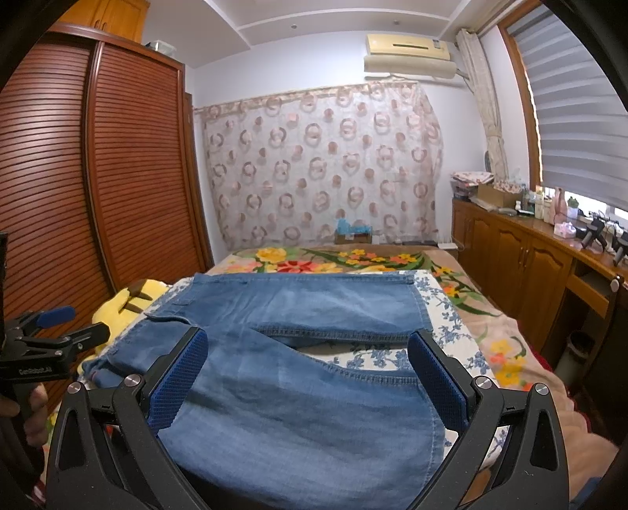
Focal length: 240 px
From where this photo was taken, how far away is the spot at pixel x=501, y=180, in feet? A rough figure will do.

Approximately 5 feet

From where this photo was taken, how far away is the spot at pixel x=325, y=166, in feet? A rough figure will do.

Approximately 7 feet

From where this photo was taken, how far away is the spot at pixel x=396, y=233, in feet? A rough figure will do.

Approximately 7 feet

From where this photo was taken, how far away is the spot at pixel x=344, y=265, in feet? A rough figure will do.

Approximately 4 feet

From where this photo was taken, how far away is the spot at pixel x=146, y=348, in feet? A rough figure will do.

Approximately 1 foot

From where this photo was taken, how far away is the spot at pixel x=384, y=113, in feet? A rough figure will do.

Approximately 6 feet

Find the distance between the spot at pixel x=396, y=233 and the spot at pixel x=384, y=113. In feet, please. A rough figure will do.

Approximately 4 feet

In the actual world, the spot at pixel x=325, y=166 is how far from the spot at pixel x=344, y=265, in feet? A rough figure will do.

Approximately 4 feet

